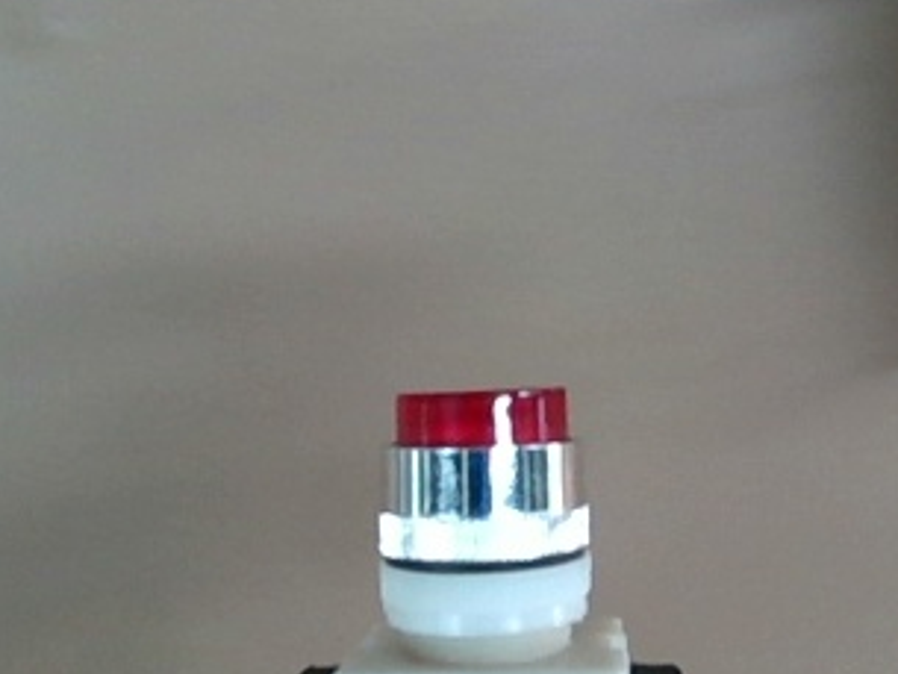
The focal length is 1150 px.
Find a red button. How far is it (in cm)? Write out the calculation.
Pixel: (490, 416)
Endpoints: (398, 422), (565, 415)
Apparent size = √((565 − 398)² + (422 − 415)²) = 167 px
Real size ≈ 2.4 cm
Depth = focal length × real size ÷ apparent size = 1150 × 2.4 ÷ 167 = 16.5 cm
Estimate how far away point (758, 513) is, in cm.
48.4
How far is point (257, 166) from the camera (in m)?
0.436
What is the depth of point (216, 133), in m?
0.433
